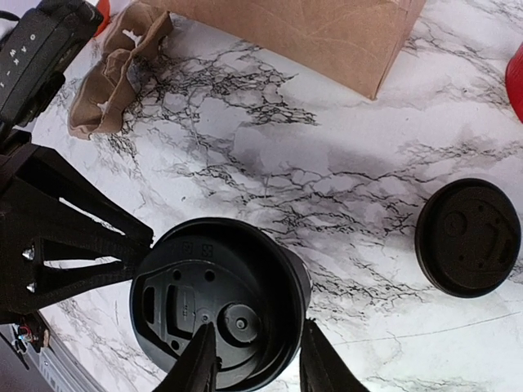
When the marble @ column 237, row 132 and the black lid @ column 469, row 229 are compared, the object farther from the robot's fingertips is the marble.
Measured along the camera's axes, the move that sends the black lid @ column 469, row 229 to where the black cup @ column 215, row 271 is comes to 16.5 cm left, 0.7 cm down and 4.4 cm back.
